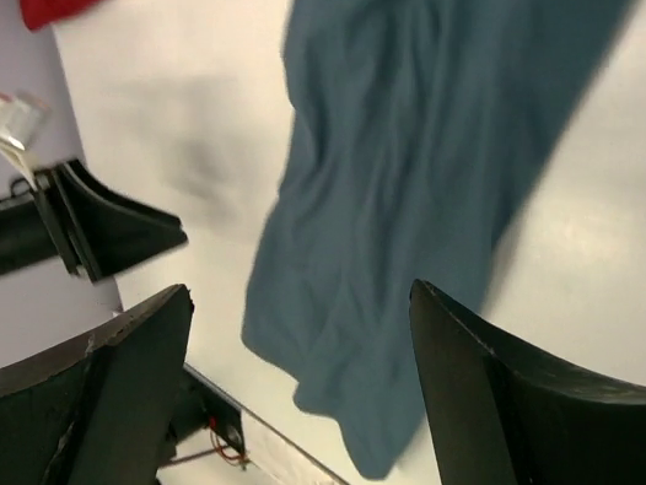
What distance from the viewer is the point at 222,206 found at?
514mm

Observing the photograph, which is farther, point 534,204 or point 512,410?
point 534,204

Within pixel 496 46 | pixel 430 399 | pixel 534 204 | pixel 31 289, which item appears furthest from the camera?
pixel 31 289

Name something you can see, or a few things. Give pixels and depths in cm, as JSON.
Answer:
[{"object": "teal shirt", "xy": [413, 151], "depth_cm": 29.5}]

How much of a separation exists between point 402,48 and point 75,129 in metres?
0.648

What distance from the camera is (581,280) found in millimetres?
271

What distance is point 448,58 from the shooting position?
0.254 metres

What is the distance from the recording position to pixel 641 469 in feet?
0.161

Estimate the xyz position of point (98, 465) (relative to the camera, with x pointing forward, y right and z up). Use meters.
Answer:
(0.086, -0.040, -0.040)

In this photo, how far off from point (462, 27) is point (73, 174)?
0.302m

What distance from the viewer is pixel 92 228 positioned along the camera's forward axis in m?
0.392

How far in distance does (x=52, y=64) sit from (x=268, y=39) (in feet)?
1.615

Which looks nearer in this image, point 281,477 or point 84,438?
point 84,438

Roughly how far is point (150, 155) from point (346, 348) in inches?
13.95

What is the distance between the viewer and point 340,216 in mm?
363

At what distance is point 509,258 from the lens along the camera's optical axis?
297 millimetres

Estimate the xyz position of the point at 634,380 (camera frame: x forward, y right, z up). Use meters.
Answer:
(0.268, 0.171, -0.075)

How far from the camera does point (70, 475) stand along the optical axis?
0.076 m
